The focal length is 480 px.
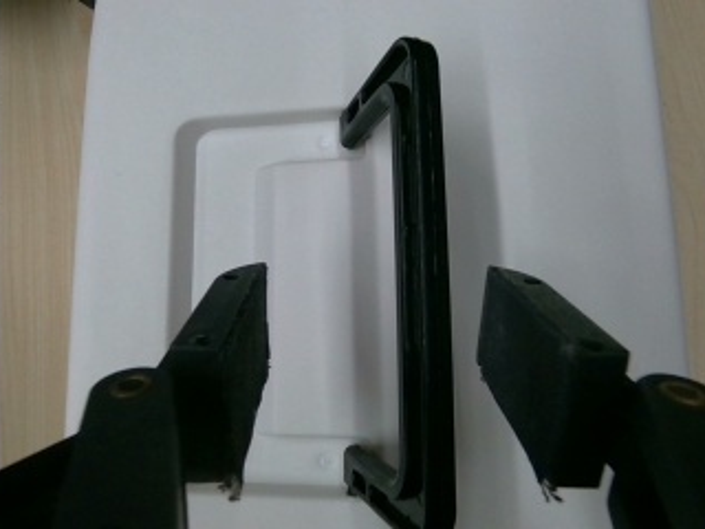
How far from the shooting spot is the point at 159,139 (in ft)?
0.488

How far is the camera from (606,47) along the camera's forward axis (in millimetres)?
138

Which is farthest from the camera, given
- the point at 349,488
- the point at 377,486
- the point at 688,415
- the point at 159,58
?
the point at 159,58

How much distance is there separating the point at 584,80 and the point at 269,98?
91 millimetres

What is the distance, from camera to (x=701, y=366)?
263 mm

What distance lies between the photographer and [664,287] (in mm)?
128

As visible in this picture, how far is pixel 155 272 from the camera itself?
0.142 metres

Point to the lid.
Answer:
(545,133)

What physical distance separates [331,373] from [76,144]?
0.893 ft

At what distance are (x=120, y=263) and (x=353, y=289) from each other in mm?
72

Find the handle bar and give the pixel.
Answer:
(417, 221)

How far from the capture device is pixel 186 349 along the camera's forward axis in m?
0.068

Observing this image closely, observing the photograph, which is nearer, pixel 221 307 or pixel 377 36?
pixel 221 307

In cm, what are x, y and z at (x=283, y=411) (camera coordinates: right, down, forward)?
(-2.0, 4.1, 13.4)

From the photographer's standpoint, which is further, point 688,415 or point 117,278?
point 117,278

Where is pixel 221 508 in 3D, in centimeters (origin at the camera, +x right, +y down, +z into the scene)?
(-3.7, 6.8, 13.1)

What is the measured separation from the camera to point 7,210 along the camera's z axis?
30.6 cm

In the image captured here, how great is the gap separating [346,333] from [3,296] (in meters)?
0.279

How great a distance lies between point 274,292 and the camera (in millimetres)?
140
